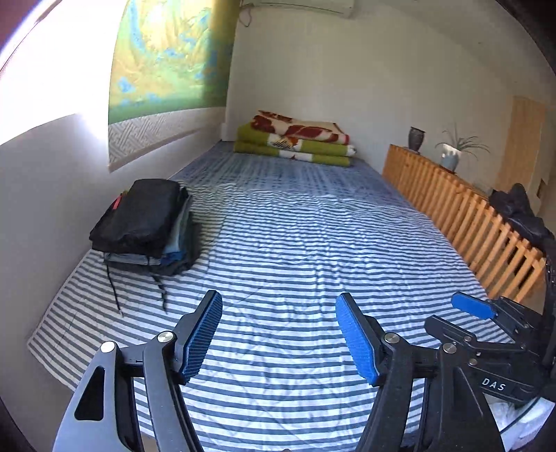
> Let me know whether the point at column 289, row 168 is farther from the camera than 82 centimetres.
Yep
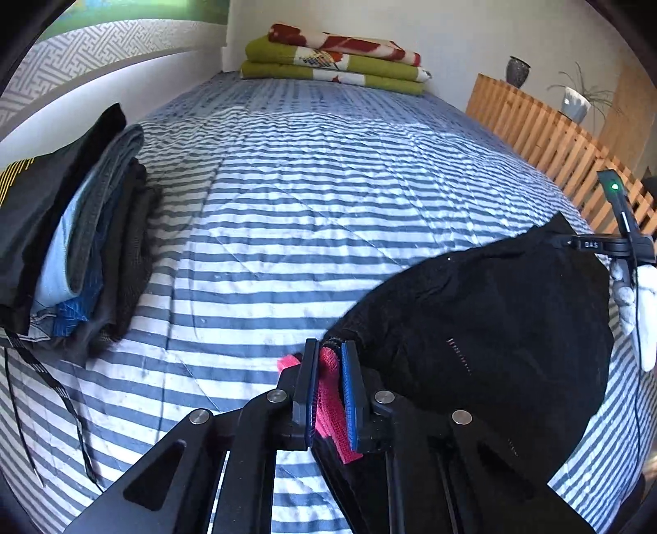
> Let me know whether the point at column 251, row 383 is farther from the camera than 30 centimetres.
Nope
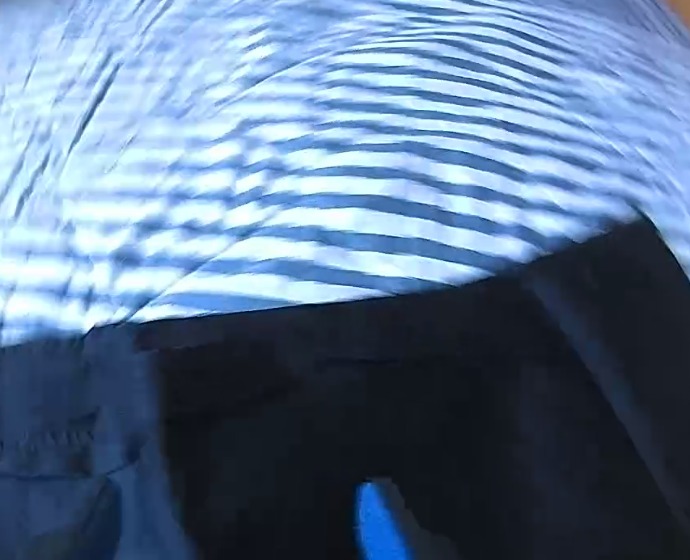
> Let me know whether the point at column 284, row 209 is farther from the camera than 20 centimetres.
Yep
